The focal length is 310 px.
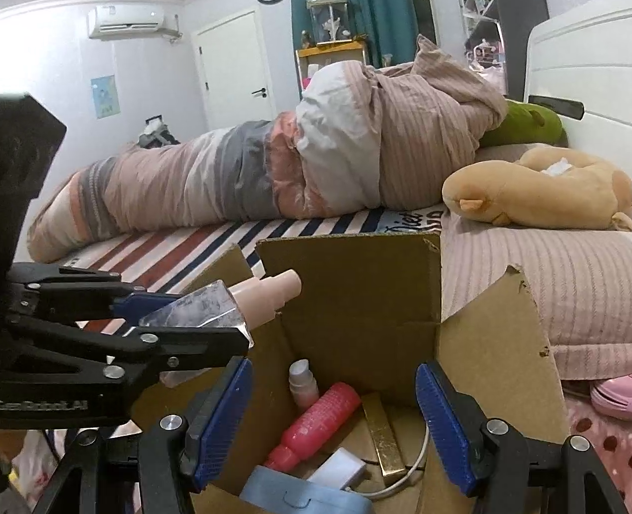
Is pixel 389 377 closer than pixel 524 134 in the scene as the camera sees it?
Yes

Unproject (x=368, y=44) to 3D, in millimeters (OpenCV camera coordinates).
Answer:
(445, -1951, 2301)

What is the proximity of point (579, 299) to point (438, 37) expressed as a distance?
2.97m

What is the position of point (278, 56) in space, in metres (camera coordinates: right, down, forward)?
(-0.406, -2.101, 2.721)

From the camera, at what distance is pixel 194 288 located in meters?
0.19

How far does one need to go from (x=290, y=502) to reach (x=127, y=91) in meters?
3.28

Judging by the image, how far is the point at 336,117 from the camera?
0.56 meters

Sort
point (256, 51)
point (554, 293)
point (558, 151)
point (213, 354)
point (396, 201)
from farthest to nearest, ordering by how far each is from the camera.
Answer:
point (256, 51), point (396, 201), point (558, 151), point (554, 293), point (213, 354)

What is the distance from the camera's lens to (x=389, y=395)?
251mm

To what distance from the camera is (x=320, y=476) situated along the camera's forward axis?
199 mm

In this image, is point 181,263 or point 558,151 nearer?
point 558,151

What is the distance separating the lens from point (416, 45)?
2173mm

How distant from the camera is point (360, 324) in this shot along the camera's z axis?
22.7cm

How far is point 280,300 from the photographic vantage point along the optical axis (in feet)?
0.51

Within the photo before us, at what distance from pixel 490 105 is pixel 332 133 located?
0.35m

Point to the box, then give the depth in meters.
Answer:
(357, 294), 0.214 meters

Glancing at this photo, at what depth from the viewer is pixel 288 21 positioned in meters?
2.48

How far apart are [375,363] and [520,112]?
29.13 inches
